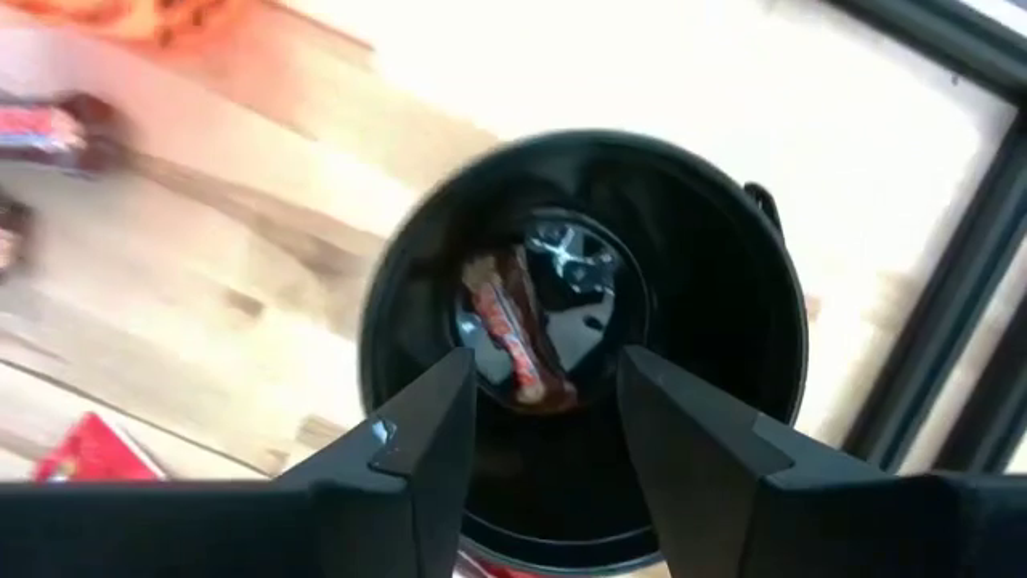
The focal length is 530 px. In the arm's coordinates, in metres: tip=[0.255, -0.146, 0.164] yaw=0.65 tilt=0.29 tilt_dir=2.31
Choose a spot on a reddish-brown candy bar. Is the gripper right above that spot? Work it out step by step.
Reddish-brown candy bar: at (517, 334)
Spot straight below the gripper: (541, 303)
Offset right in the image ~ -0.012 m
Offset up in the image ~ -0.014 m
Image right, in the arm's axes = (cos(yaw), sin(yaw)) = (cos(0.65), sin(0.65)) = (0.796, 0.605)
Image up, in the arm's axes = (-sin(yaw), cos(yaw)) = (-0.605, 0.796)
Move = offset right * image right + offset up * image up = -0.012 * (0.796, 0.605) + (-0.014) * (-0.605, 0.796) = (-0.001, -0.018) m
New position = tip + move = (0.255, -0.146) + (-0.001, -0.018) = (0.254, -0.164) m
Distance to move = sqrt((-0.001)**2 + (-0.018)**2) = 0.018 m
Lined up (within 0.02 m)? 0.018 < 0.02, so yes
